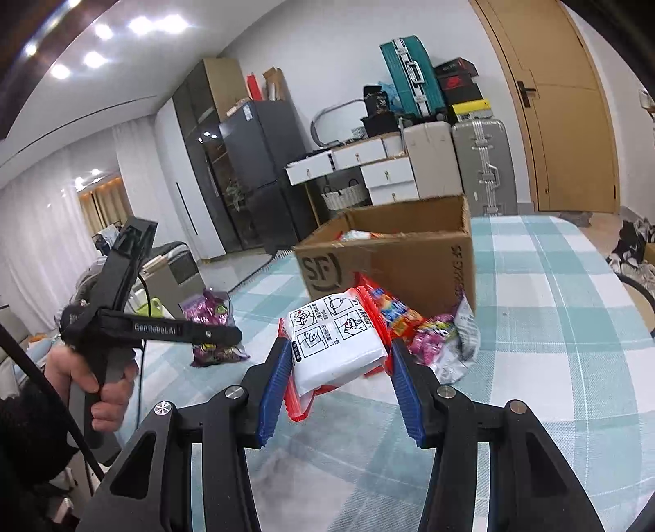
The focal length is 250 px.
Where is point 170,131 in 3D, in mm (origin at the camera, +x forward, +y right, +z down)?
(2212, -2163, -1951)

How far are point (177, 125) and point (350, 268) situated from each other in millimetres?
3340

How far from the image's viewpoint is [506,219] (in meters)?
0.449

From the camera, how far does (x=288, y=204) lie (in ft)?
6.755

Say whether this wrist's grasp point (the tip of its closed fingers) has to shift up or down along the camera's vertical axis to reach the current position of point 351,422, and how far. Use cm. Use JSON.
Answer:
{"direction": "down", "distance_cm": 7.4}

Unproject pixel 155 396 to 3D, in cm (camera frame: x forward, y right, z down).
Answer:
(25.4, -25.6, 15.8)

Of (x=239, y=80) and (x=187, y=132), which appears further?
(x=187, y=132)

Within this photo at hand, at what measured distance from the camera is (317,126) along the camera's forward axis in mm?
1964

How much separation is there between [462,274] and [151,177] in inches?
151.32

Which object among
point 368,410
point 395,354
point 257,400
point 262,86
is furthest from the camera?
point 262,86

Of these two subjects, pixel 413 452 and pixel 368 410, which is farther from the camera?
pixel 368 410

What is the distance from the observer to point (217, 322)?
0.696ft

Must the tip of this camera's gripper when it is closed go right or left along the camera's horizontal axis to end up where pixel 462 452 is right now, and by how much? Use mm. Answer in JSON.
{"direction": "right", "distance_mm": 31}

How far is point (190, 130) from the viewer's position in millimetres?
2091

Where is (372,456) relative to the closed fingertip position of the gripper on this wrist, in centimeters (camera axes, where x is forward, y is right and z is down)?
(1.7, 2.2, 8.6)

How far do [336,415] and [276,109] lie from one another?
2408 millimetres

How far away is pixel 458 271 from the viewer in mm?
200

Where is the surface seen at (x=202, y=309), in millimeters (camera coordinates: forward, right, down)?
(214, -131, 24)

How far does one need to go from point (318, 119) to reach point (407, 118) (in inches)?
37.52

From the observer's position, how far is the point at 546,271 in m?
0.256

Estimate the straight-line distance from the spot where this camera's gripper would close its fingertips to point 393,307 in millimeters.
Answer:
102

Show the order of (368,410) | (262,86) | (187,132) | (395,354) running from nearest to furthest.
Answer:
(395,354) < (368,410) < (262,86) < (187,132)

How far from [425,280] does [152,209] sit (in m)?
3.697

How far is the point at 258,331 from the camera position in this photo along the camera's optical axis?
0.334m

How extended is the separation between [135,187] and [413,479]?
3.845 m

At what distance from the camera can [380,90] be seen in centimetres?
131.6
